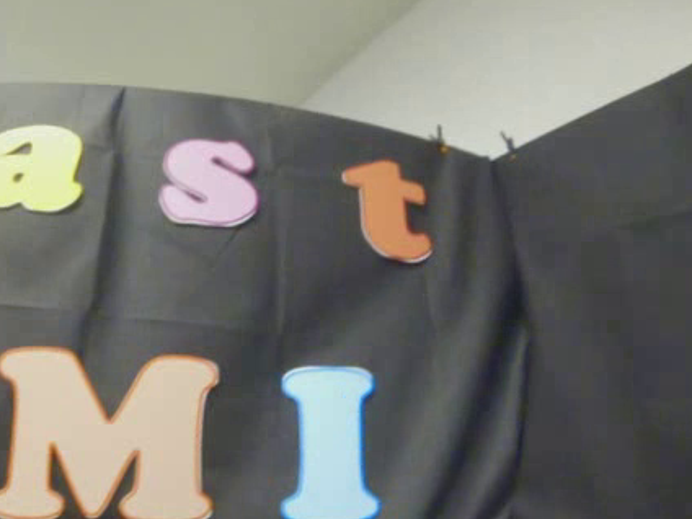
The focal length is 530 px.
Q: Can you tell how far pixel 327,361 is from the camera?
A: about 93.4 centimetres
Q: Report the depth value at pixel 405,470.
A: about 88.0 centimetres
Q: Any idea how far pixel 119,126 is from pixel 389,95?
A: about 108.2 centimetres
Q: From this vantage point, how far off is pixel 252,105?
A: about 120.2 centimetres
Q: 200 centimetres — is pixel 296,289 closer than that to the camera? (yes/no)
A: yes
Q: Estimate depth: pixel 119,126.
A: about 104.8 centimetres
